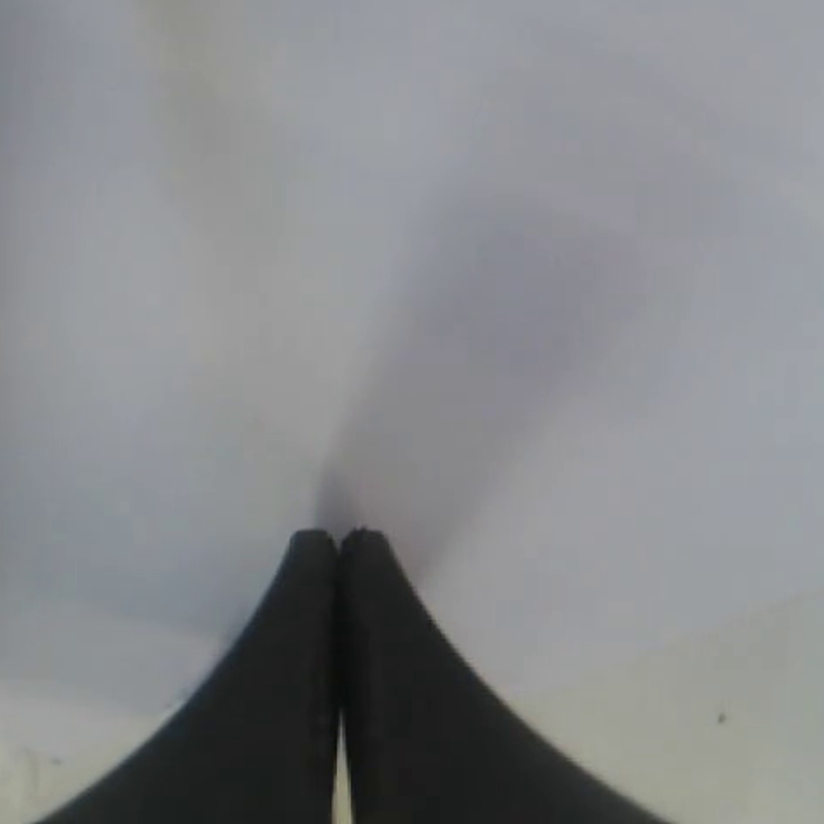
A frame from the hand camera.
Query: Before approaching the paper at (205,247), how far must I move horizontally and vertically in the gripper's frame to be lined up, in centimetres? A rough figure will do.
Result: The gripper should go 2 cm left and 5 cm up.
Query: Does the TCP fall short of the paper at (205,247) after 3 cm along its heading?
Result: nope
